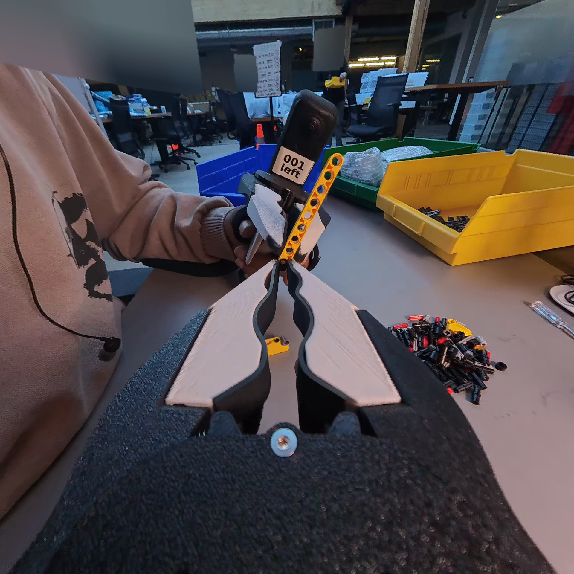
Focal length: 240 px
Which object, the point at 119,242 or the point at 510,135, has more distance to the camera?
The point at 510,135
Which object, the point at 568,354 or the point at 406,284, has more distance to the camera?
The point at 406,284
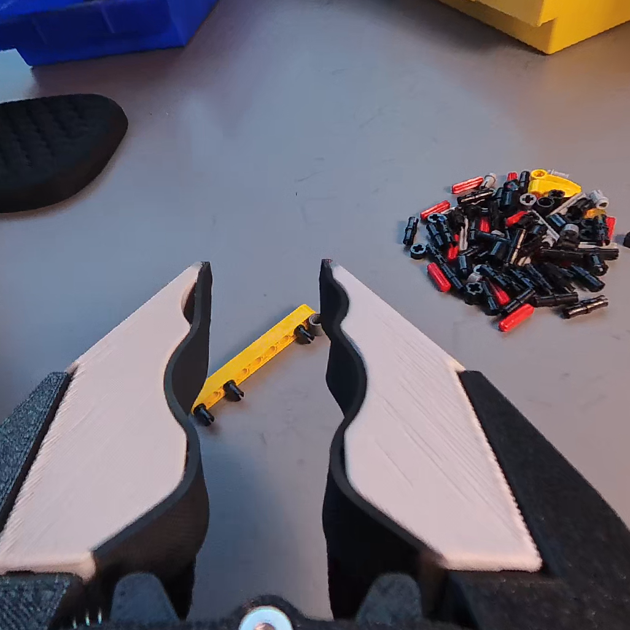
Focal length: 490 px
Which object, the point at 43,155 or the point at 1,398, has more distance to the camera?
The point at 43,155
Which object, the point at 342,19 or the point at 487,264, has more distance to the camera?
The point at 342,19
